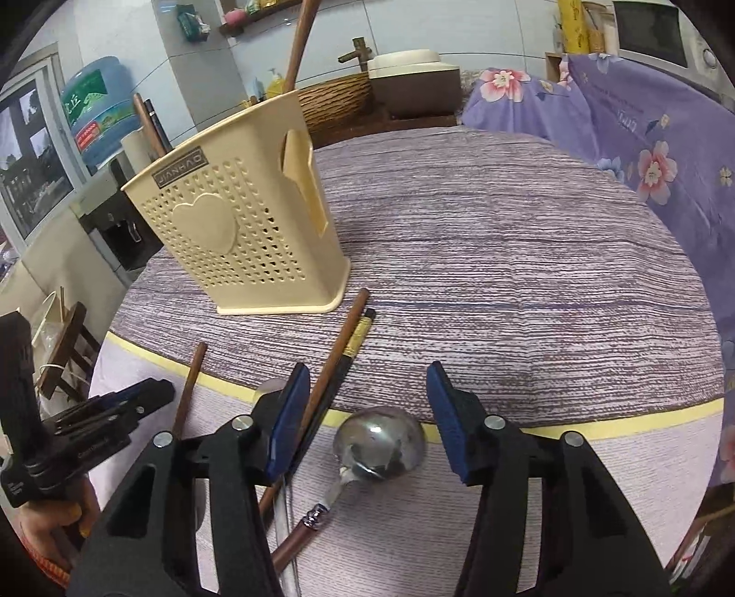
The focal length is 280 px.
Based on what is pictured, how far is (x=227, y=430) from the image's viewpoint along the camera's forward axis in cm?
6.9

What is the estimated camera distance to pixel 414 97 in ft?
1.789

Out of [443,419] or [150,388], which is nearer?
[443,419]

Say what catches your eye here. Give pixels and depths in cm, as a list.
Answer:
- brown chopstick (337, 349): 18.0 cm

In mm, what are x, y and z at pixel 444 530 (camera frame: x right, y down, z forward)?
(37, 113, 98)

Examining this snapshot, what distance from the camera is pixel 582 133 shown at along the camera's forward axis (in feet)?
1.658

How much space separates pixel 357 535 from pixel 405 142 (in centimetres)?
52.8

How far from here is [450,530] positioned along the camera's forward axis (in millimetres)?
97

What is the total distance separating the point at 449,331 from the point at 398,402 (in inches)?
2.27

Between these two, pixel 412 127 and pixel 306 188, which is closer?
pixel 306 188

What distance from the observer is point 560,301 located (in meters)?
0.167

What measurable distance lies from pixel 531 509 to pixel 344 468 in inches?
3.96

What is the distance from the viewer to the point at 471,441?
0.071 meters

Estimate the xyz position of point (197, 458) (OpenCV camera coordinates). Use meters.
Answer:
(-0.051, 0.048, 0.063)

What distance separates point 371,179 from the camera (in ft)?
1.186

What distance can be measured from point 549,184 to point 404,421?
1.009 feet

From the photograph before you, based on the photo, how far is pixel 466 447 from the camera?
0.228 ft

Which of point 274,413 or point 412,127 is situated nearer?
point 274,413
